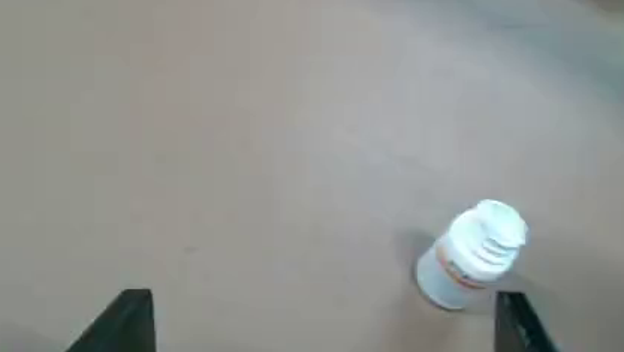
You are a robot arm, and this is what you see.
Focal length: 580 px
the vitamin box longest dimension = 6 centimeters
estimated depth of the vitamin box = 27 centimeters
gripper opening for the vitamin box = 3 centimeters
